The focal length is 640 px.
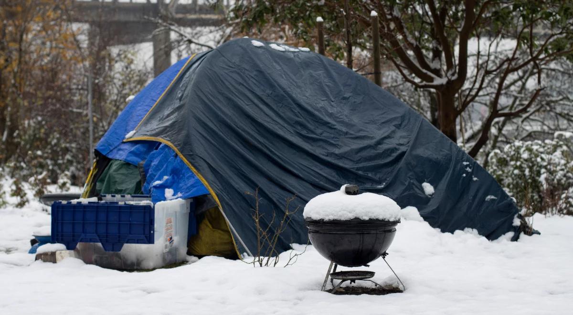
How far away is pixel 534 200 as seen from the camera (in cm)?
1011

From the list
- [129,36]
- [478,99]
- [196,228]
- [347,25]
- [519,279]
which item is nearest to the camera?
[519,279]

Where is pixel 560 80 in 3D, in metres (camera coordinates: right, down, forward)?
(6.60, -1.85, 15.45)

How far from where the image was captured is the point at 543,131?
50.4 ft

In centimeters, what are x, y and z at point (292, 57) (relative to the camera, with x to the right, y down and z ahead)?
(7, -123, 782)

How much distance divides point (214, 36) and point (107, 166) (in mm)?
11403

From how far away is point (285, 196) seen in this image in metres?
6.65

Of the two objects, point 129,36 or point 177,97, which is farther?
point 129,36

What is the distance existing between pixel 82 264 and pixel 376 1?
23.9 feet

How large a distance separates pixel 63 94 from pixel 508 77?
42.2ft

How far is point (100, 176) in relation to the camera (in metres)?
7.38

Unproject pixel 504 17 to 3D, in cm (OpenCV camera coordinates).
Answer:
(374, -240, 1096)

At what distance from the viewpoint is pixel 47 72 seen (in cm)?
2019

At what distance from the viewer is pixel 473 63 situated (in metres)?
16.4

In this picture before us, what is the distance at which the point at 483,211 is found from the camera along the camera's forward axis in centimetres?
726

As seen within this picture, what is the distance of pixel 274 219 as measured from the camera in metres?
6.48

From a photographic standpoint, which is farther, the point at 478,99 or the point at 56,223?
the point at 478,99

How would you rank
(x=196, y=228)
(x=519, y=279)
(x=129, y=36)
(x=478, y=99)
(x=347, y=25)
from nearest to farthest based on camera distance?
(x=519, y=279), (x=196, y=228), (x=347, y=25), (x=478, y=99), (x=129, y=36)

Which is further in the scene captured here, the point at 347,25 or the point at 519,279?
the point at 347,25

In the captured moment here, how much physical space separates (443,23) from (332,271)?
742cm

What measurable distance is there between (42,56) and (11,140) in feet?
15.5

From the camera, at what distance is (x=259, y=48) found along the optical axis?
7.70 metres

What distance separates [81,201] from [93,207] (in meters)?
0.35
